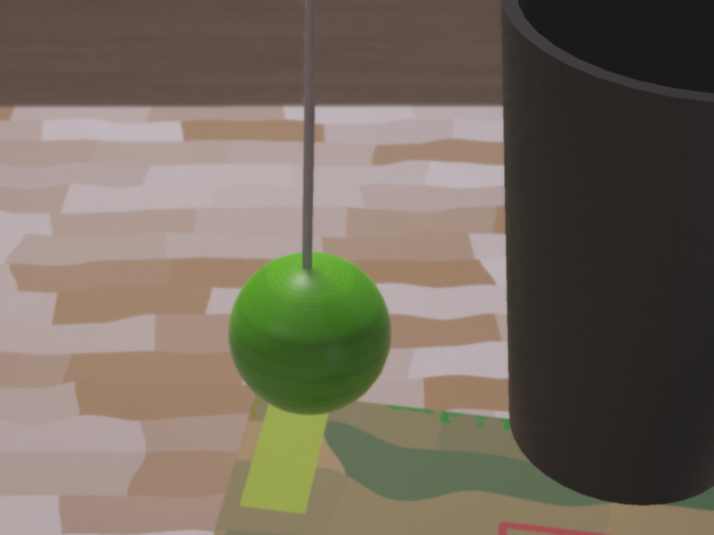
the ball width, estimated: 3.9 centimetres.
